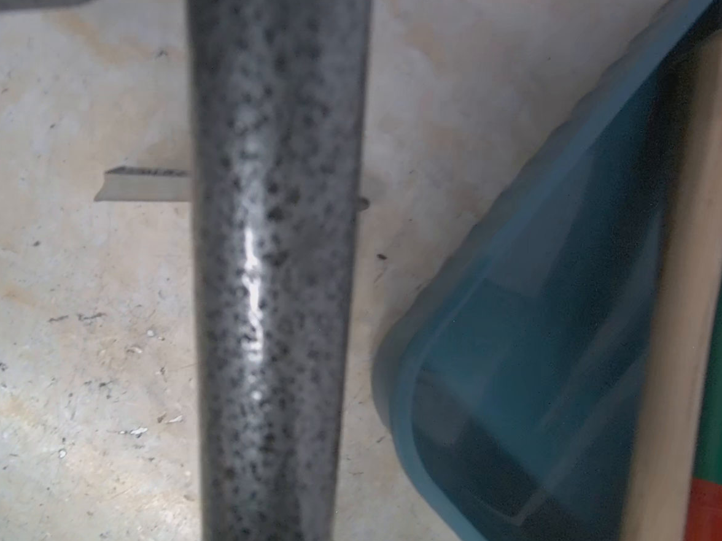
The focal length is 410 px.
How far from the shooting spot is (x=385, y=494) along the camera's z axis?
24.9 cm

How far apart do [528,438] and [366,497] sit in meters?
0.106

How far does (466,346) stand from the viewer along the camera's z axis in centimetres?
26.0

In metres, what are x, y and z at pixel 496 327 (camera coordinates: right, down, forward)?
(0.076, 0.033, 0.266)

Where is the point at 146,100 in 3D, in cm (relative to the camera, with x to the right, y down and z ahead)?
(-11.2, -8.3, 20.4)

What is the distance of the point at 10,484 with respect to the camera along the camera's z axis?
0.180 meters

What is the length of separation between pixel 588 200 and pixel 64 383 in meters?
0.316

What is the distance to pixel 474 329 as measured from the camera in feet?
0.859

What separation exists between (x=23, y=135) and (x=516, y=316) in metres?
0.288

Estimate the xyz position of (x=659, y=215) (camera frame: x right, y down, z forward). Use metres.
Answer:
(0.172, -0.028, 0.298)

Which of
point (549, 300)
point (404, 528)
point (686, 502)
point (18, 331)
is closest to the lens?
point (18, 331)

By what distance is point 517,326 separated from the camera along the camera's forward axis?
270 mm

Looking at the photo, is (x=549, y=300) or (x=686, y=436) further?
(x=549, y=300)

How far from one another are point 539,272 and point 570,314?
32mm

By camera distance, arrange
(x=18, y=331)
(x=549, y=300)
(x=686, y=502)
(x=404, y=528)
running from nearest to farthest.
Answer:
1. (x=18, y=331)
2. (x=686, y=502)
3. (x=404, y=528)
4. (x=549, y=300)

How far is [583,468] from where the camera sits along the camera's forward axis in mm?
286

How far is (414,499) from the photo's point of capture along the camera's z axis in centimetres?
25.5

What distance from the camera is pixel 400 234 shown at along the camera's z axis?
25.0 cm

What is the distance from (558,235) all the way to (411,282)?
0.305ft

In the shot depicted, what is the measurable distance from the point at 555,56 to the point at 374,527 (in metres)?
0.279

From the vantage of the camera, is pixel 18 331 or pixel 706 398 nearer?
pixel 18 331

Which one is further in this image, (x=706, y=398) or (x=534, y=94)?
(x=534, y=94)

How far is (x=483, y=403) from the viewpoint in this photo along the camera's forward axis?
26.5 cm
